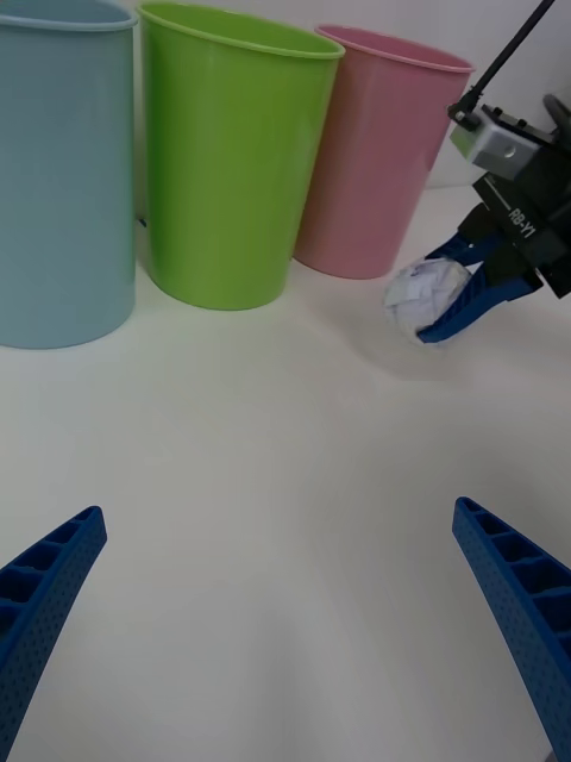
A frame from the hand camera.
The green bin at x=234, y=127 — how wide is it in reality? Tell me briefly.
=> Just about 139 millimetres.
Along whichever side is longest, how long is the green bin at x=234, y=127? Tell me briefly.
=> I'd put the green bin at x=234, y=127 at 257 millimetres.
